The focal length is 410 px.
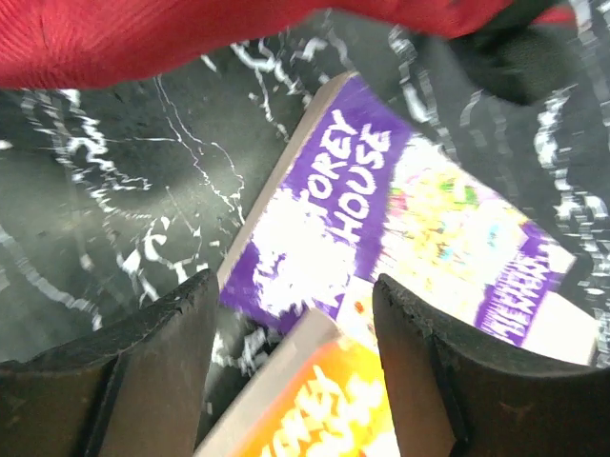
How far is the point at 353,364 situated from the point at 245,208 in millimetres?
95

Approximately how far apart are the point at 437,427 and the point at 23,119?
0.646ft

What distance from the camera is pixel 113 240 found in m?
0.190

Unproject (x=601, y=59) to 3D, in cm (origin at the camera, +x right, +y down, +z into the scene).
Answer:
(25.4, -14.4, 35.1)

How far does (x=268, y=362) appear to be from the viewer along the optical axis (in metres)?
0.198

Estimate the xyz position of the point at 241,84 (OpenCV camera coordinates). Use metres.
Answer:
(-0.034, -0.076, 0.218)

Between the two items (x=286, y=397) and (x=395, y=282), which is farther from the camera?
(x=286, y=397)

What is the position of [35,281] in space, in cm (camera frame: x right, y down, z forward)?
(-11.8, 2.3, 17.7)

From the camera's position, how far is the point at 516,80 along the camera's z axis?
0.589ft

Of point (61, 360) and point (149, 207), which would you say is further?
point (149, 207)

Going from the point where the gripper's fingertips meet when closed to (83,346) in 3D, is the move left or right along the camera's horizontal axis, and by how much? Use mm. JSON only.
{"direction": "left", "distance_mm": 39}

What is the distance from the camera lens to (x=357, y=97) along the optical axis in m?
0.214

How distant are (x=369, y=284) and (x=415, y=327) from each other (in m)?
0.126

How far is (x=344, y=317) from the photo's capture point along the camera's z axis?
214 mm

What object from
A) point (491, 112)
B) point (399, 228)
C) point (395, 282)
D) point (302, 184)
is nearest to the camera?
point (395, 282)

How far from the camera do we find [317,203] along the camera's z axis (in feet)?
0.679

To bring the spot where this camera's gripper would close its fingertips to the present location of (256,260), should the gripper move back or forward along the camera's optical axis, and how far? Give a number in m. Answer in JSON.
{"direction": "forward", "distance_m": 0.045}

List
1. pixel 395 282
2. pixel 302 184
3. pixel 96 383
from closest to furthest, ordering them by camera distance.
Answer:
pixel 96 383, pixel 395 282, pixel 302 184

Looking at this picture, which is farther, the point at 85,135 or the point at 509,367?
the point at 85,135

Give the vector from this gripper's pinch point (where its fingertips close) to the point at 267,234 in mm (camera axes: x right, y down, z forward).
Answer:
(-14, -16, 46)

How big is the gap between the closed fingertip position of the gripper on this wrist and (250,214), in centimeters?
7.4

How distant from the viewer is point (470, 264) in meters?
0.247

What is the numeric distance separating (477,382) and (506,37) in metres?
0.165

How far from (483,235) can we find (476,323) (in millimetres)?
54

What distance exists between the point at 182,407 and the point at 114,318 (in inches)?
4.06

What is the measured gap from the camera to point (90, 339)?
85 millimetres

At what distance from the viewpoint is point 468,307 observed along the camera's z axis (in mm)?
248
